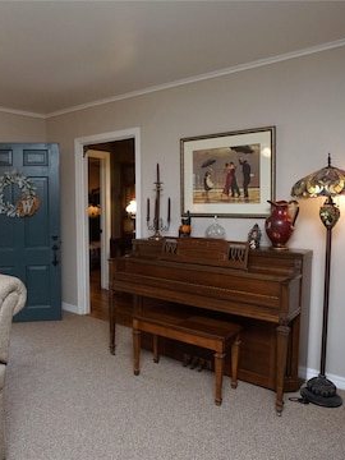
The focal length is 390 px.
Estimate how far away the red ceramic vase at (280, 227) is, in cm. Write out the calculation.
Edges: (283, 200), (278, 249)
Real size ~ 35.4 cm
Size in pixels = sqrt((283 - 278)**2 + (249 - 200)**2) = 49 px
Distance from the camera = focal length * real size / size in pixels = 390 * 35.4 / 49 = 281.8 cm
